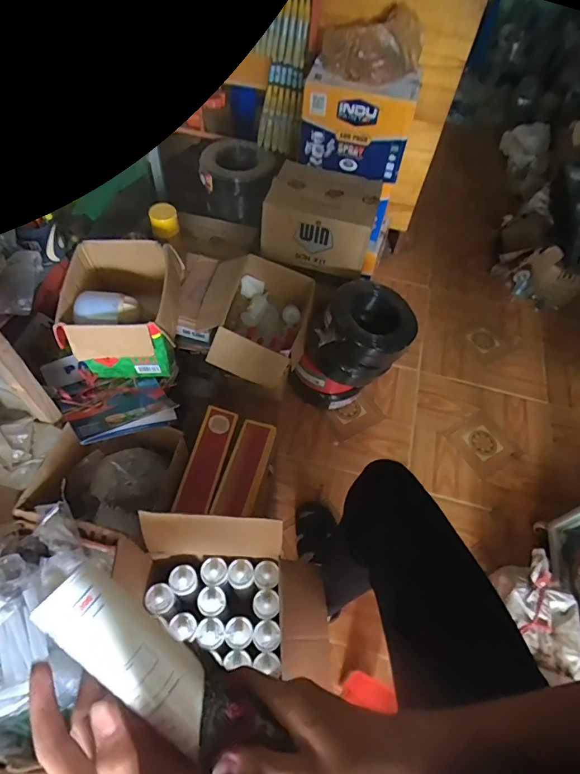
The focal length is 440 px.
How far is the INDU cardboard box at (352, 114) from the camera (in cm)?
116.3
